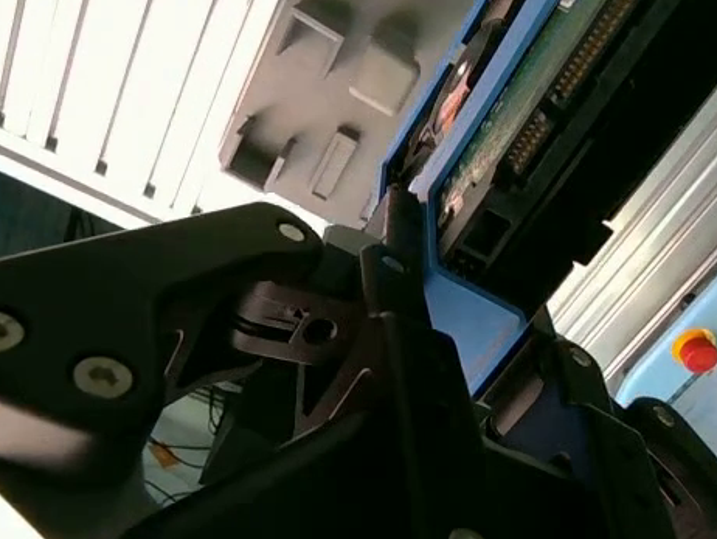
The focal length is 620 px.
From the camera, pixel column 183, row 455 is more distant than pixel column 256, row 445 by 0.344m.
Pixel column 382, row 0 lies at roughly 0.424m from the camera.
Pixel column 703, row 434 has a depth from the camera of 0.548m.
A string stretched from pixel column 256, row 445 to pixel column 323, row 129 would measure 0.936m.
Measured from the camera, the closer of pixel column 323, row 129 and pixel column 520, row 331 is pixel column 520, row 331.
Going straight from pixel column 382, row 0 to pixel column 703, row 434 covers 0.474m.
The image puts pixel column 306, row 323 at a depth of 0.112m.
